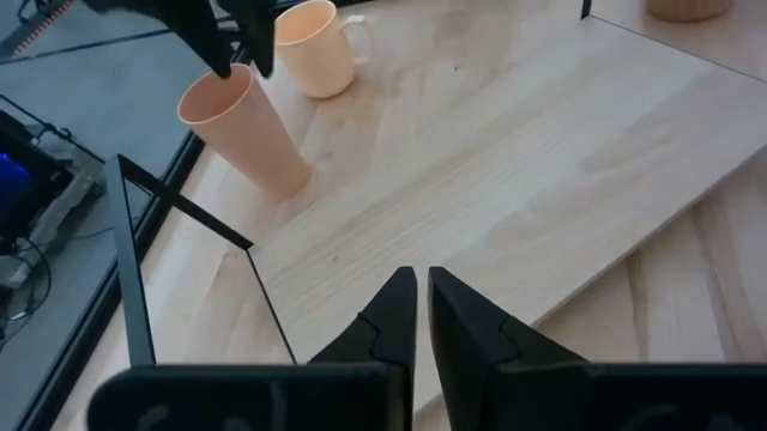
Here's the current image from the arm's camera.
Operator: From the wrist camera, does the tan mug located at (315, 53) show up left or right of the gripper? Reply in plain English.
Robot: The tan mug located at (315, 53) lies to the gripper's left.
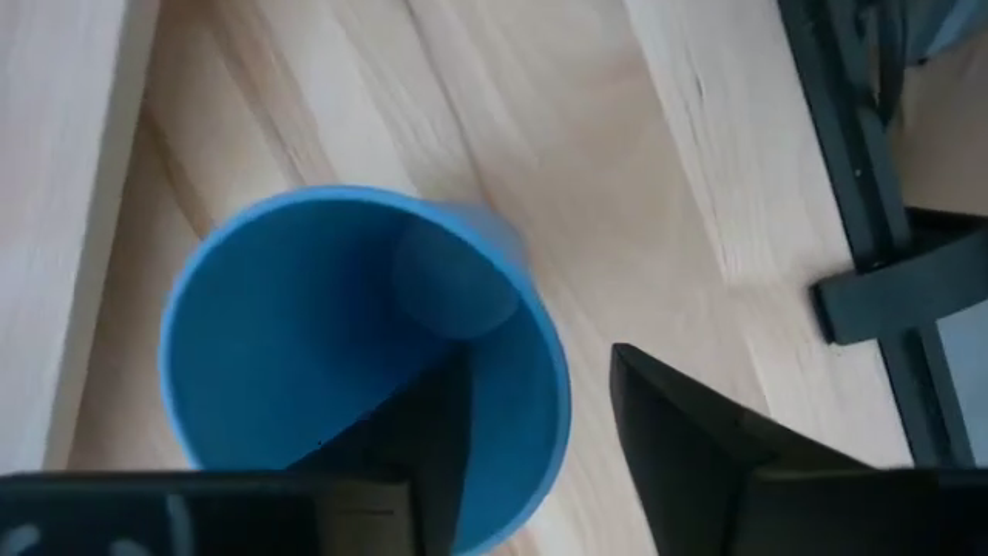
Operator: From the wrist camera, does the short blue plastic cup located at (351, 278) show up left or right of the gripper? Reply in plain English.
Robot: The short blue plastic cup located at (351, 278) lies to the gripper's left.
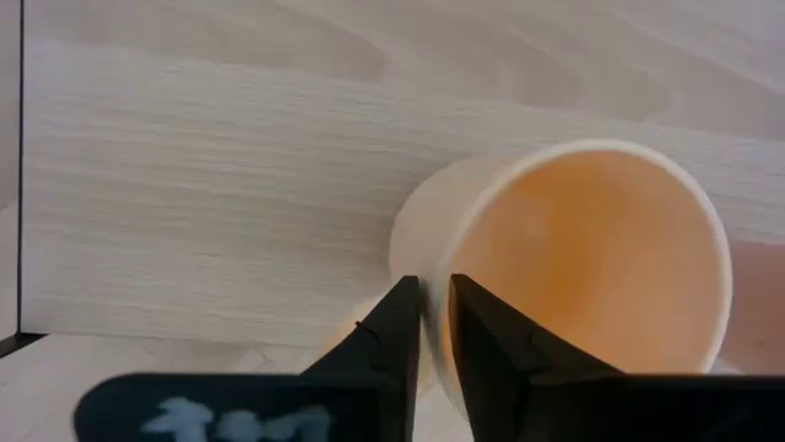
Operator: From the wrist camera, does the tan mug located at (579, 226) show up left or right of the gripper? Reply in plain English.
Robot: The tan mug located at (579, 226) lies to the gripper's right.
